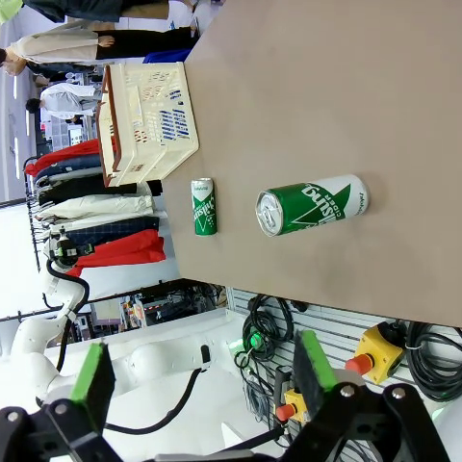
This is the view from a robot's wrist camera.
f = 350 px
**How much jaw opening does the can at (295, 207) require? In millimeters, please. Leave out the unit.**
47

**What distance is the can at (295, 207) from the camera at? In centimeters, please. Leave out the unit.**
35

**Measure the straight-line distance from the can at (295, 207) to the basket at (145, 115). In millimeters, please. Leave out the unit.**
578

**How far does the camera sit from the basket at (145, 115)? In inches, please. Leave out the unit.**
31

